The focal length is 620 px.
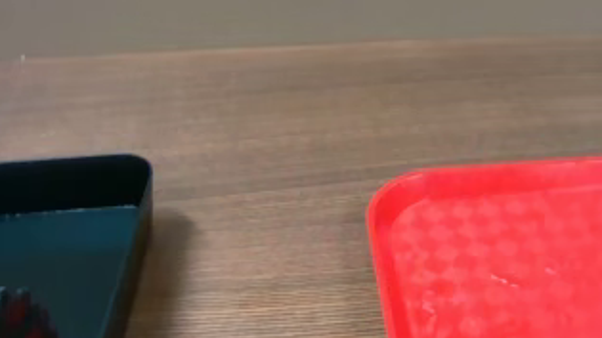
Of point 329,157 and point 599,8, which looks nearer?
point 329,157

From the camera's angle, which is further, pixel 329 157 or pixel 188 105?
pixel 188 105

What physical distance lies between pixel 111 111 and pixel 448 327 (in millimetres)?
330

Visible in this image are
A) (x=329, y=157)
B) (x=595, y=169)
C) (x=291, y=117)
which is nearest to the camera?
(x=595, y=169)

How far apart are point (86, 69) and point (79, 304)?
11.90 inches

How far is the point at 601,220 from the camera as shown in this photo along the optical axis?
0.36m

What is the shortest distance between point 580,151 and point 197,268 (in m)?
0.27

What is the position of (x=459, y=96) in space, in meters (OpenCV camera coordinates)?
(0.131, -0.060, 0.498)

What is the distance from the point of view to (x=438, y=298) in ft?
1.06

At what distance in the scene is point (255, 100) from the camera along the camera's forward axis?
1.690 feet

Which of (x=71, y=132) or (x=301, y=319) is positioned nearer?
(x=301, y=319)

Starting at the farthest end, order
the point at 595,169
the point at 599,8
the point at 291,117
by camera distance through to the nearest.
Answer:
the point at 599,8, the point at 291,117, the point at 595,169

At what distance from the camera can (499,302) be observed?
31.8cm

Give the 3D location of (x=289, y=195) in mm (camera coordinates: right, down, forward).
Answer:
(-6, 17, 408)

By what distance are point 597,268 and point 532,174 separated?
0.251 ft

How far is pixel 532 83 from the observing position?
20.01 inches

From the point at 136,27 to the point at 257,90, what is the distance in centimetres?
14.9

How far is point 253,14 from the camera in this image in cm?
58.4

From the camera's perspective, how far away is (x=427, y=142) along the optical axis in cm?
44.7

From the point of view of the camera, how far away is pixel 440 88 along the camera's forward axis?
0.51 meters

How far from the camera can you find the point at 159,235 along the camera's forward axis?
1.266ft

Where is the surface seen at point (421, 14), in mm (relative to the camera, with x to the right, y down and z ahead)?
(117, -149, 582)

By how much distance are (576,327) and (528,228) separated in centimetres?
7.5
